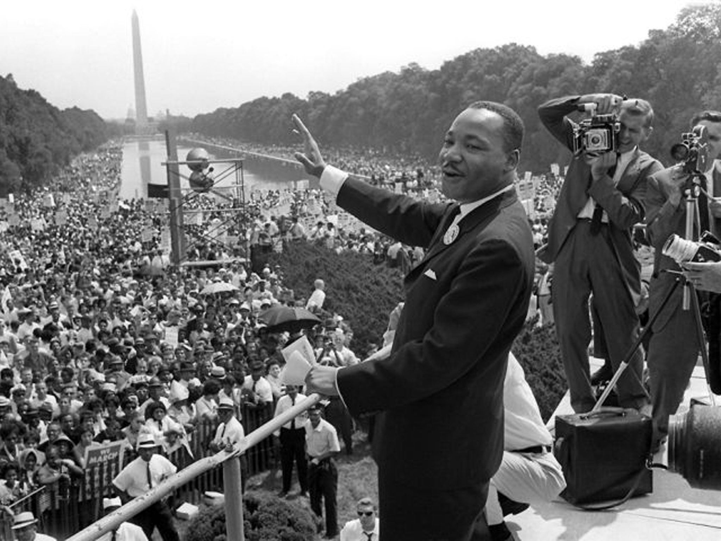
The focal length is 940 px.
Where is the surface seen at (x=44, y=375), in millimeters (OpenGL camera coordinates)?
(-3985, -1320, -11898)

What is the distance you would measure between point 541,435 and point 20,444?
6607mm

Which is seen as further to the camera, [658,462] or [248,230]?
[248,230]

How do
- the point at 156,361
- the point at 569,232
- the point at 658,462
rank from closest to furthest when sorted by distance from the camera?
the point at 658,462 < the point at 569,232 < the point at 156,361

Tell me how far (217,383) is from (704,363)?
6834 millimetres

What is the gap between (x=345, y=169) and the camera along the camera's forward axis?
257 ft

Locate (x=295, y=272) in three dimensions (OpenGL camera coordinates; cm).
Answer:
(-151, -5, -2200)

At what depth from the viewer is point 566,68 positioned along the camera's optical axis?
198ft

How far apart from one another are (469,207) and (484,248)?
0.25 m

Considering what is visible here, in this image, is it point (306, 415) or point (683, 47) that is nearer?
point (306, 415)

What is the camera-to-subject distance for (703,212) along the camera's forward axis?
13.3 ft

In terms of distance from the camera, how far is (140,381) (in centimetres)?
1052

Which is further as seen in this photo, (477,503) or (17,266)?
(17,266)

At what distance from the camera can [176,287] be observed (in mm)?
18625

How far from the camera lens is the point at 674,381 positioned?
13.9 feet

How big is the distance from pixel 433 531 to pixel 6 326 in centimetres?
1363

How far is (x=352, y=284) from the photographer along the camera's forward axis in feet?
64.2

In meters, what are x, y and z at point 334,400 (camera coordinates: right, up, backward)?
(-0.10, -0.50, -3.62)

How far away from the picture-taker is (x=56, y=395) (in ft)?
34.9

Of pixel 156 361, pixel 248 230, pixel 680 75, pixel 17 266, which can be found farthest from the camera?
pixel 680 75

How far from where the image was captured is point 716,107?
3731cm

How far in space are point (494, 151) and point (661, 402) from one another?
7.09ft

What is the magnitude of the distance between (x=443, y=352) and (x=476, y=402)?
0.81ft
